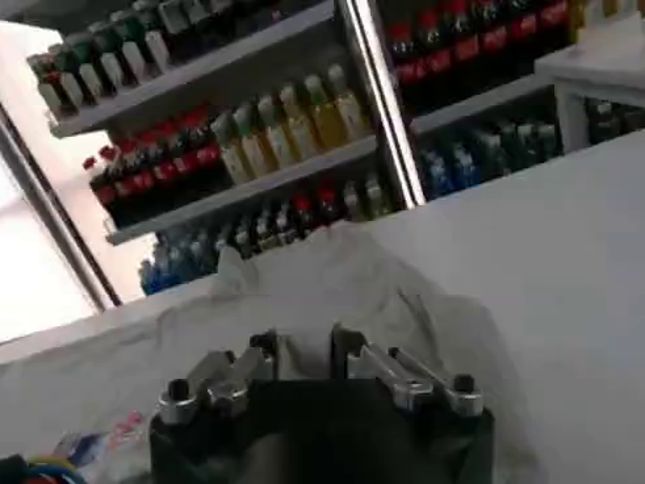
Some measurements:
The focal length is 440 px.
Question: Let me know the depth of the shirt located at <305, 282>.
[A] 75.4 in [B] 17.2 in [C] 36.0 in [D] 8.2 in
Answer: B

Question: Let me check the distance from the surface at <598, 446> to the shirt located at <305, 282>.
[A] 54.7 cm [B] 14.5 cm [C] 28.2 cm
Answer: C

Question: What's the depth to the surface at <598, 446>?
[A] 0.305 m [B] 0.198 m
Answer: B

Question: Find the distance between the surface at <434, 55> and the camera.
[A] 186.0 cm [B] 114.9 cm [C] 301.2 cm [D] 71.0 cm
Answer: B

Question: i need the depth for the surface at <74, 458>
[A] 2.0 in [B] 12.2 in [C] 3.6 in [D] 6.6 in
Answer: B

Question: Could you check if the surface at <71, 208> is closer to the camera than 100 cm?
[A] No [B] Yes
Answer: A

